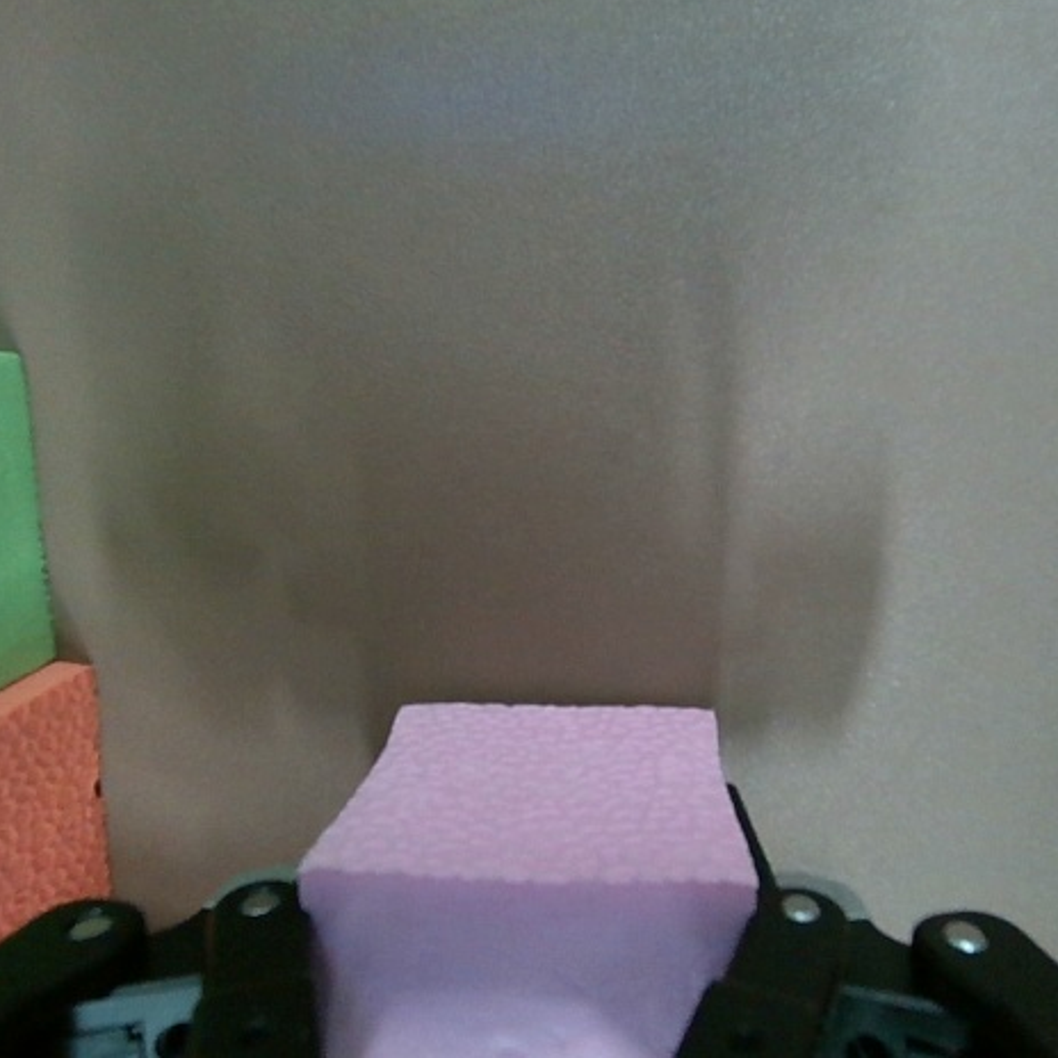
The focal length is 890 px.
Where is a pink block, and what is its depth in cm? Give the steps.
Position in the image: (527, 888)
Edge pixels: (302, 881), (753, 881)
Span in the image = 753 - 302 = 451 px
True span ≈ 5.5 cm
Distance = focal length · true span / span in the image = 890 · 5.5 / 451 = 10.9 cm
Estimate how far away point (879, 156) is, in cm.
14.4
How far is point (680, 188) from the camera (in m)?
0.146
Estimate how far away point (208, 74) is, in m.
0.147
